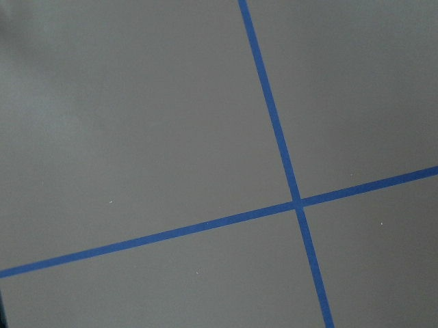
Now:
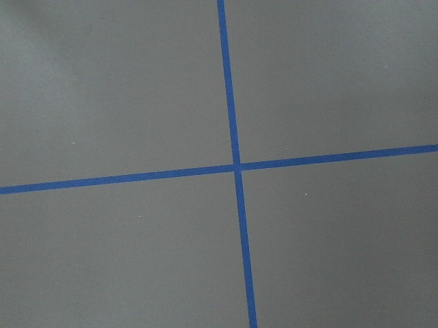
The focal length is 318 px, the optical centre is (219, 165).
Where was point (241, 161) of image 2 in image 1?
[302, 196]
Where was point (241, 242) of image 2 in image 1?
[316, 288]
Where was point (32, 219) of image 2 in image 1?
[79, 292]
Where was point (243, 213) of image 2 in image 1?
[313, 255]
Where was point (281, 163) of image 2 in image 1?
[348, 192]
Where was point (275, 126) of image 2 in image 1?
[334, 151]
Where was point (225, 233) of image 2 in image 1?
[295, 280]
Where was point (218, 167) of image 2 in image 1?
[276, 206]
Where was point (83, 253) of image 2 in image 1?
[141, 322]
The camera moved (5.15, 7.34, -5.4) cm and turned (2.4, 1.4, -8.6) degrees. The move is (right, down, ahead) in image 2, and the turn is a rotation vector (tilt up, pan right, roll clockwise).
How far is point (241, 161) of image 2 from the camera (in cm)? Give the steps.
In image 1: (302, 196)
Lens distortion: small
With the camera's turn undone = (302, 196) rotated by (-2.4, -1.4, 8.6) degrees = (288, 221)
Parallax in y = 221 - 161 = 60 px
Pixels from centre = 221 - 165 = 56 px
Depth = (focal length * move down - pixels from centre * move ahead) / parallax = (318 * 7.34 - 56 * (-5.4)) / 60 = (2334.12 - (-302.4)) / 60 = 2636.52 / 60 = 43.9 cm
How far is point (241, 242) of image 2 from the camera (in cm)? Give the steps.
In image 1: (316, 288)
Lens distortion: small
With the camera's turn undone = (316, 288) rotated by (-2.4, -1.4, 8.6) degrees = (289, 315)
Parallax in y = 315 - 242 = 73 px
Pixels from centre = 315 - 165 = 150 px
Depth = (focal length * move down - pixels from centre * move ahead) / parallax = (318 * 7.34 - 150 * (-5.4)) / 73 = (2334.12 - (-810)) / 73 = 3144.12 / 73 = 43.1 cm
